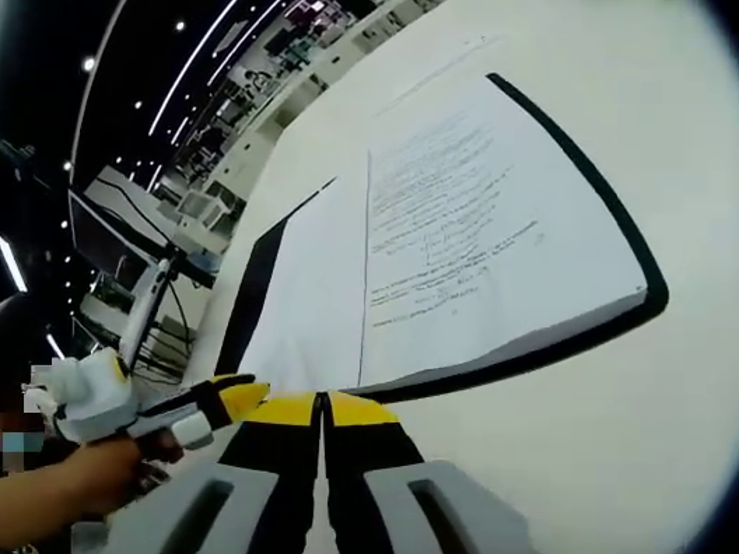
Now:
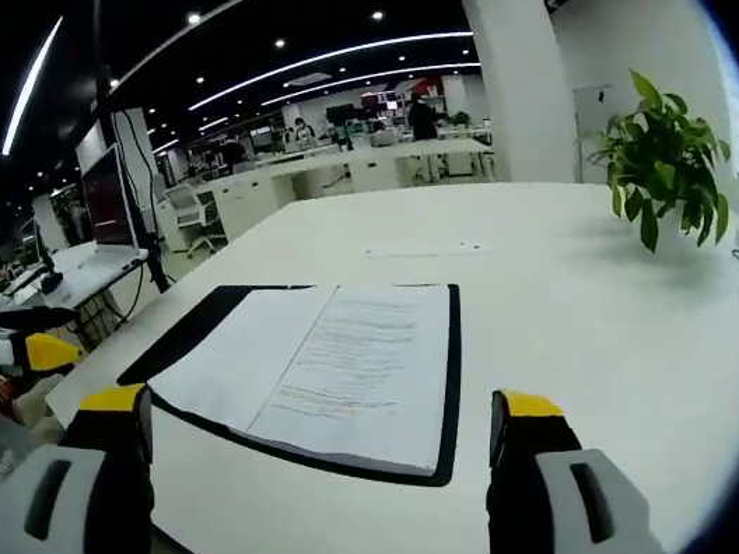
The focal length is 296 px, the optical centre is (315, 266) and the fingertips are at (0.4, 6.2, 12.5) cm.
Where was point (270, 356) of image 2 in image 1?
[339, 268]
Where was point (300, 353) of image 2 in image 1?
[370, 241]
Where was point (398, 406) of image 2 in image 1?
[540, 223]
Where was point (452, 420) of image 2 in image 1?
[616, 204]
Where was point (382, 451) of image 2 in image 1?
[564, 306]
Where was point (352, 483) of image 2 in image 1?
[552, 373]
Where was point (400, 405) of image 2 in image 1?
[542, 218]
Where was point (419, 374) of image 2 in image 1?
[533, 166]
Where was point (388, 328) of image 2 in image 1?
[454, 148]
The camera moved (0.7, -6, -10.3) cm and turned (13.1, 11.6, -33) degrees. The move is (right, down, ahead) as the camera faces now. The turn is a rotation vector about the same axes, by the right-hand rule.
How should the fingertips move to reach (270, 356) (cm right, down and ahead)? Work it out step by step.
Match in image 1: (339, 268)
Lens distortion: too large to triangulate
Depth by eye: about 37.4 cm
Right of the camera: about -5.9 cm
Down from the camera: about 11.7 cm
From the fingertips = (right, down, depth) - fingertips = (-5.9, 11.7, 37.4) - (0.4, 6.2, 12.5) = (-6.3, 5.5, 24.9) cm
Is that point where the fingertips would close? no
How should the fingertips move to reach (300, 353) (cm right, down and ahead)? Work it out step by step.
Match in image 1: (370, 241)
Lens distortion: too large to triangulate
Depth by eye: about 36.5 cm
Right of the camera: about -2.0 cm
Down from the camera: about 11.0 cm
From the fingertips = (right, down, depth) - fingertips = (-2.0, 11.0, 36.5) - (0.4, 6.2, 12.5) = (-2.4, 4.8, 24.0) cm
Is that point where the fingertips would close? no
